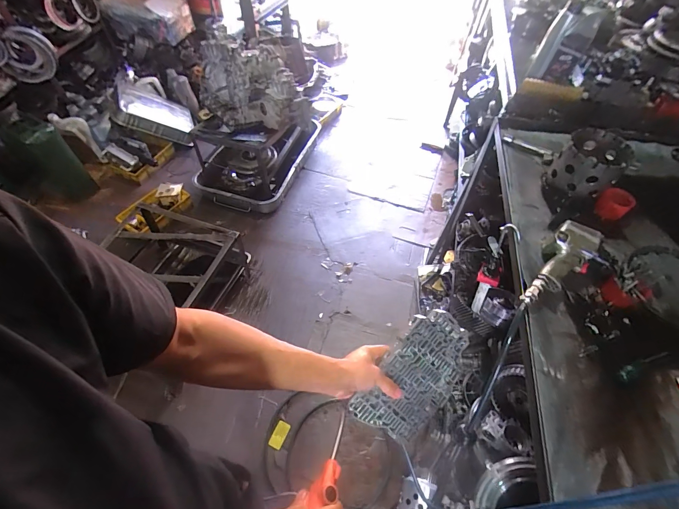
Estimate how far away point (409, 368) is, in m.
0.571
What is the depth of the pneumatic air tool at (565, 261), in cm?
67.7
